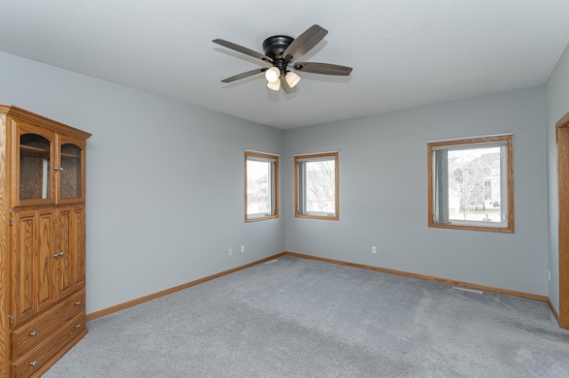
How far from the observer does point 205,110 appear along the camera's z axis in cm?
423

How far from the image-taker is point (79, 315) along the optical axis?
2.52 m

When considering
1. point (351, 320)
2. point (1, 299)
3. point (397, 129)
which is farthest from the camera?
point (397, 129)

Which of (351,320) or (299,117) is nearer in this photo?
(351,320)

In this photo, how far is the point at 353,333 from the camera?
2.67 metres

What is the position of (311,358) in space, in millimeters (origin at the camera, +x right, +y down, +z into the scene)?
(216, 1391, 2278)

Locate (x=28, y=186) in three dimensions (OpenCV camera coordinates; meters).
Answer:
(-1.92, -0.02, 2.02)

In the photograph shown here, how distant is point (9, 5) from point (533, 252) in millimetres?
5647

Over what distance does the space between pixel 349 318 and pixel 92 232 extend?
2.93 meters

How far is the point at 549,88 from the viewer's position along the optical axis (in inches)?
130

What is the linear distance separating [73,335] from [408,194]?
14.8 feet

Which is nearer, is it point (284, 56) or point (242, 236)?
point (284, 56)

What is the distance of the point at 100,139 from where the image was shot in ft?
9.99

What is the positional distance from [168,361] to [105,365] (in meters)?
0.48

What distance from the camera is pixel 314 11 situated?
76.3 inches

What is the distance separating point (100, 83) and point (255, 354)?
3230mm

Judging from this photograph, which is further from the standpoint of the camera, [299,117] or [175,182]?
[299,117]

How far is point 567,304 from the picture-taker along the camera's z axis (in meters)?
2.78

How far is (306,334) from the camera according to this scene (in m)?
2.64

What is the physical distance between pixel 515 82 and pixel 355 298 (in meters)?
3.21

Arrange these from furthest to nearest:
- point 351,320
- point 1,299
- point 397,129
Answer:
point 397,129, point 351,320, point 1,299

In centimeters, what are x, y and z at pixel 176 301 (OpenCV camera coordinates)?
(-134, 140, 337)

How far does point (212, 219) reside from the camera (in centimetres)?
432
